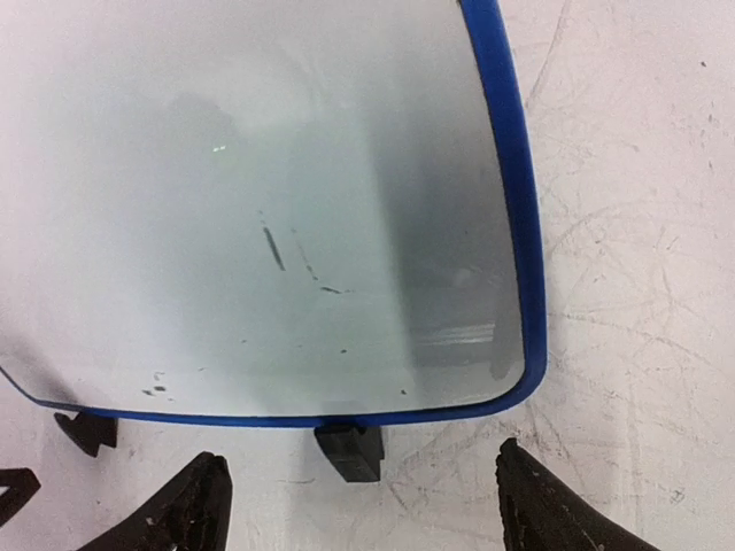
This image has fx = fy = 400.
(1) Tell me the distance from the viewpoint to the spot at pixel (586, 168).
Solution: approximately 15.6 cm
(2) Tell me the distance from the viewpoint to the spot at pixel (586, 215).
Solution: approximately 14.9 cm
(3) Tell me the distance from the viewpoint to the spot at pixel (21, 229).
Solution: approximately 9.7 cm
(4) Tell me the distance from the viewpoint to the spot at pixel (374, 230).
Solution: approximately 8.0 cm
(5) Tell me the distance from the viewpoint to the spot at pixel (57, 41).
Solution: approximately 6.5 cm
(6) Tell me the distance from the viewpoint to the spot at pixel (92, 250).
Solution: approximately 9.9 cm
